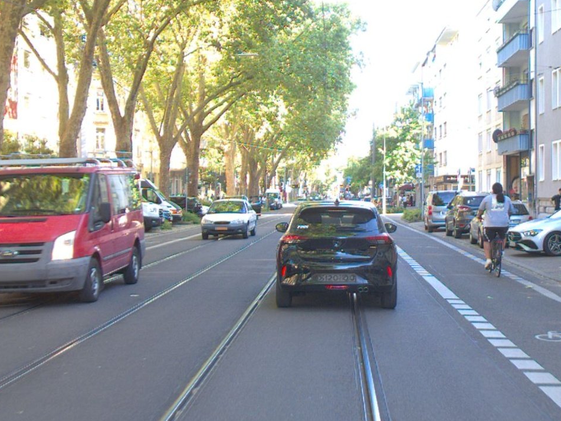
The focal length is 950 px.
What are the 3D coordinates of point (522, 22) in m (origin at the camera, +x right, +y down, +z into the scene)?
(15.29, -11.33, 59.22)

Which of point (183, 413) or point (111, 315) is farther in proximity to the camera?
point (111, 315)

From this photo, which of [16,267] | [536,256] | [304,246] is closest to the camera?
[304,246]

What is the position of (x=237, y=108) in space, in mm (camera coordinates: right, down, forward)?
(-3473, -7917, 77699)

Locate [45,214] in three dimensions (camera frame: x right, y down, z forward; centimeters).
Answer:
(-348, 4, 1444)

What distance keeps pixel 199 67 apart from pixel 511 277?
54215 mm

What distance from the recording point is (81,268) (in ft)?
45.8

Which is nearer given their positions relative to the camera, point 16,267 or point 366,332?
point 366,332

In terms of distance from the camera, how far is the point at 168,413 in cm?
694

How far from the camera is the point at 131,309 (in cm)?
1311

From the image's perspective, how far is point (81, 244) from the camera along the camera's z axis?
46.1ft

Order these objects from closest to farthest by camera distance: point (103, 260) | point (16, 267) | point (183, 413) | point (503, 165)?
point (183, 413), point (16, 267), point (103, 260), point (503, 165)

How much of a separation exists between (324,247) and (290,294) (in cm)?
81

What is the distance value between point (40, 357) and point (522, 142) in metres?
46.8

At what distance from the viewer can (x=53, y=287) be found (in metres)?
13.9

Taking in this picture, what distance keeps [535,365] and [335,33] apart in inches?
2080

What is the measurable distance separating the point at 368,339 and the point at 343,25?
201 ft

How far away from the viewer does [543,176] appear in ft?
162

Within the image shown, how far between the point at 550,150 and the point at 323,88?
60.8 feet

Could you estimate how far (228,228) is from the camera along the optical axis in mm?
34924

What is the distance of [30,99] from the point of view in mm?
68062

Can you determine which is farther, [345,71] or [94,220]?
[345,71]

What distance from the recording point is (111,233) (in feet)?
49.9
